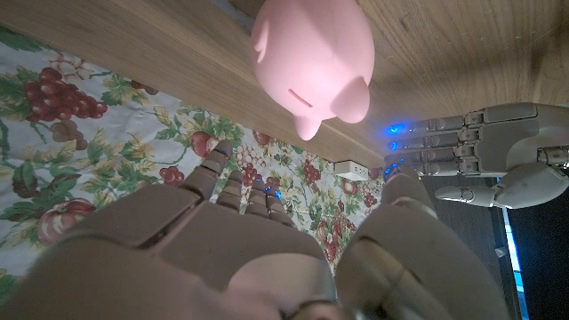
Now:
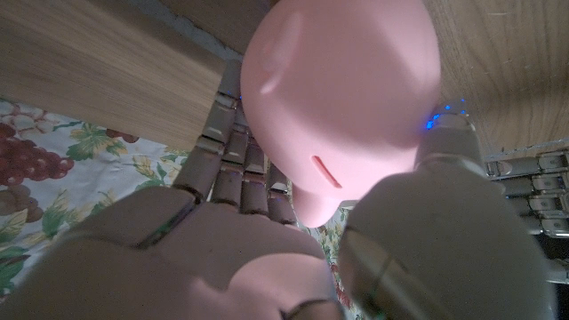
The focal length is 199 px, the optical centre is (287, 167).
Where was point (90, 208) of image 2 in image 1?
[121, 145]
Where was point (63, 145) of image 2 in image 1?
[98, 91]
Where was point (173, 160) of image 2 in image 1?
[187, 114]
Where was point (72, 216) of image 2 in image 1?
[109, 150]
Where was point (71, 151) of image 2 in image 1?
[104, 97]
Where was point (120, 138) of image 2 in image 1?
[143, 89]
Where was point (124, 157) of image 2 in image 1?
[146, 107]
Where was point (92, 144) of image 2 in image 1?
[120, 93]
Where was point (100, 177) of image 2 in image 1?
[128, 121]
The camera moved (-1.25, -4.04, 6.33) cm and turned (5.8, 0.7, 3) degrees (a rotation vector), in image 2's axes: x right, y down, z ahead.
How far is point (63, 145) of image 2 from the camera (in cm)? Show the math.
Same point in image 1: (98, 91)
Lens distortion: small, but non-square pixels can throw off triangulation
Depth by eye ≈ 29.4 cm
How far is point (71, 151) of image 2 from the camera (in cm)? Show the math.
Same point in image 1: (104, 97)
Lens distortion: small
Corrected for the turn = (104, 97) rotated by (-5.8, -0.7, -3) degrees = (102, 128)
Disparity in x = 102 - 71 = 31 px
Pixels from centre = 102 - 287 = -185 px
Depth = (focal length * move right - pixels from centre * move ahead) / disparity = (199 * (-1.25) - (-185) * 6.33) / 31 = (-248.75 - (-1171.05)) / 31 = 922.3 / 31 = 29.8 cm
